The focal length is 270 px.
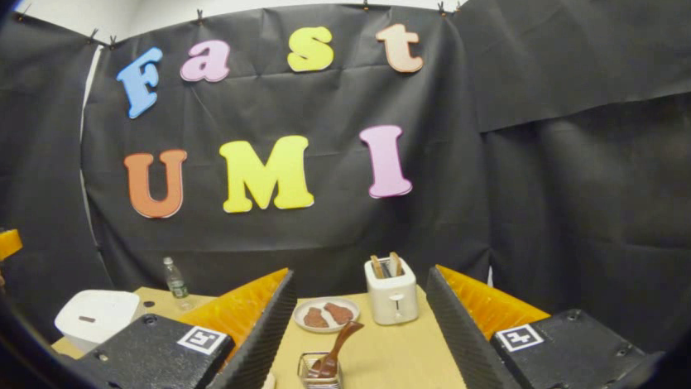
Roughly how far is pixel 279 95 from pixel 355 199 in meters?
0.540

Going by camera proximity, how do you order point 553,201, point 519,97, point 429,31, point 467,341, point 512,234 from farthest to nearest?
1. point 429,31
2. point 512,234
3. point 519,97
4. point 553,201
5. point 467,341

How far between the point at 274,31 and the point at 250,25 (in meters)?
0.124

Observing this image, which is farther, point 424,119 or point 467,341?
point 424,119

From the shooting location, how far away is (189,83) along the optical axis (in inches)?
34.06

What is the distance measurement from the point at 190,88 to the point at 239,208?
598mm

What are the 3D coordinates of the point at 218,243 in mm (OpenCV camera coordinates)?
(-487, 225, 927)

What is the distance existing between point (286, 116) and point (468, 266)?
1047 millimetres

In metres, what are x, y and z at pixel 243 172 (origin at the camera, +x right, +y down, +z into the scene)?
(-0.382, -0.086, 0.940)

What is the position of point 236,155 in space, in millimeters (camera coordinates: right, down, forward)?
(-414, -160, 932)

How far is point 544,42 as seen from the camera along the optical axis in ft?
1.768

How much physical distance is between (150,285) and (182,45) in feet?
3.973

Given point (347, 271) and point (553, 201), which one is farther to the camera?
point (347, 271)

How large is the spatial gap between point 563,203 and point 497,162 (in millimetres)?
360

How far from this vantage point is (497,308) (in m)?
0.095

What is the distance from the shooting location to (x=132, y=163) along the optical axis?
0.837m

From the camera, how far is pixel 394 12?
0.955 m

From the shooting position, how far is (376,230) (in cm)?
100.0

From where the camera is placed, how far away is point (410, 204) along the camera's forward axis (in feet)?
3.337

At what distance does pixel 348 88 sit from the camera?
3.183 feet

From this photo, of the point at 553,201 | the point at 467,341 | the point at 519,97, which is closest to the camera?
the point at 467,341

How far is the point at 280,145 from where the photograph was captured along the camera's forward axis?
956 millimetres

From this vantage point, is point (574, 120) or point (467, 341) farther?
point (574, 120)
